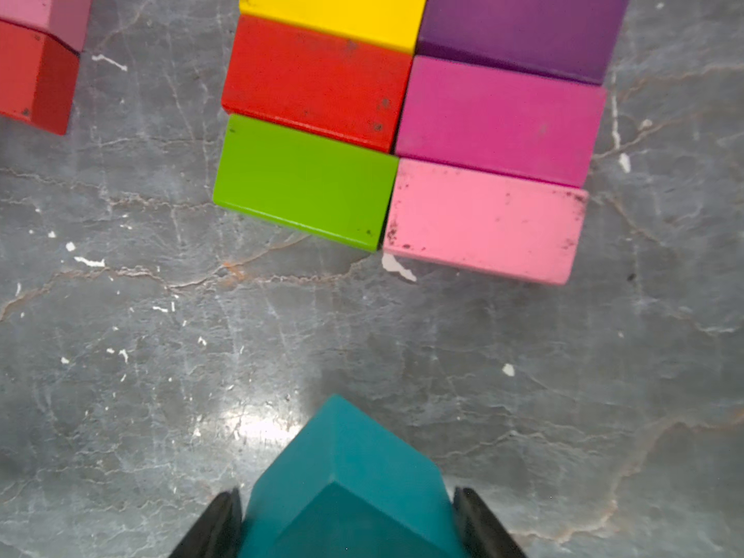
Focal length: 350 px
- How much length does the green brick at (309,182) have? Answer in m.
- 0.060 metres
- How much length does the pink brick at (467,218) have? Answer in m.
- 0.060 metres
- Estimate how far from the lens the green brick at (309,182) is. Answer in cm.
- 11.8 centimetres
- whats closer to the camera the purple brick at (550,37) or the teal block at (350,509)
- the teal block
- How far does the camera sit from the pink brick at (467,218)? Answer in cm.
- 11.3 centimetres
